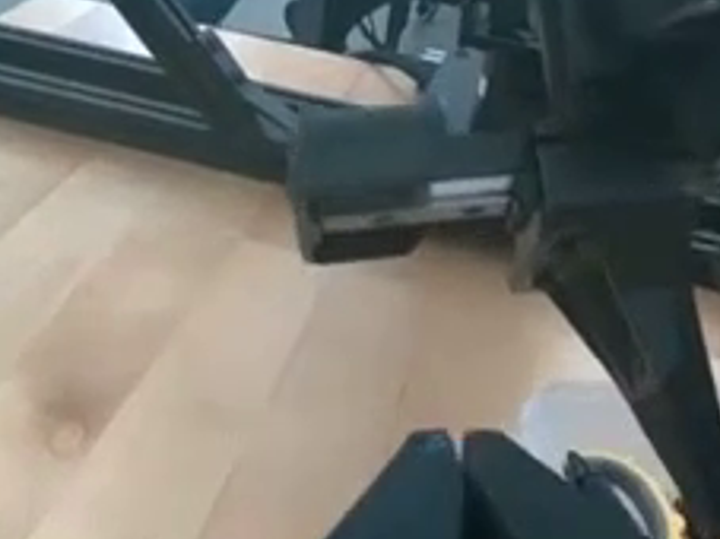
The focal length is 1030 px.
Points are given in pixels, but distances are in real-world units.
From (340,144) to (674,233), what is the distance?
0.242ft

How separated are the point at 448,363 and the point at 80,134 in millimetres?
243

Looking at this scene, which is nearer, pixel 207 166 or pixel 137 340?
pixel 137 340

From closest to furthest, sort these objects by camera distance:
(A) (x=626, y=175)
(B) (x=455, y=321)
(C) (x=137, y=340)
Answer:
1. (A) (x=626, y=175)
2. (C) (x=137, y=340)
3. (B) (x=455, y=321)

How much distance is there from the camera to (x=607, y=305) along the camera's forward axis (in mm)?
236

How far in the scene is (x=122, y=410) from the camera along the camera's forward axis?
0.364 meters

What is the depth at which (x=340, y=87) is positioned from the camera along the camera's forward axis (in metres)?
0.625

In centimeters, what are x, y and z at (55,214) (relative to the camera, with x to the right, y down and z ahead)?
(-13.8, -2.5, 47.0)

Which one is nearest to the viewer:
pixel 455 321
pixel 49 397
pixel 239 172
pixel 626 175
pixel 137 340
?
pixel 626 175

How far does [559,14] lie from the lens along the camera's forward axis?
23.7 cm

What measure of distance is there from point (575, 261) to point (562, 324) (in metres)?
0.221

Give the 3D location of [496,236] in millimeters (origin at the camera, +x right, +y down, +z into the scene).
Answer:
(68, -16, 511)

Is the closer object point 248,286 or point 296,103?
point 248,286

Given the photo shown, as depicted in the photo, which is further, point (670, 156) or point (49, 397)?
point (49, 397)

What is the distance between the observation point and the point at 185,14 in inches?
19.80

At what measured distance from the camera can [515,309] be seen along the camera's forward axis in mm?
457

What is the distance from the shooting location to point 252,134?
1.693 feet

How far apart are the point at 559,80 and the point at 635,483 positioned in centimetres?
15.3

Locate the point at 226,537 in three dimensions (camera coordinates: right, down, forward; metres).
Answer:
(-0.042, 0.084, 0.319)

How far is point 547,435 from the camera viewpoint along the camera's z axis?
13.31 inches

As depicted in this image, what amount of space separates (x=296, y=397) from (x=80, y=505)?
0.093 m

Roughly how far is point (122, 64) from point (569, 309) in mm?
371

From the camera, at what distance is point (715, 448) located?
0.219 meters
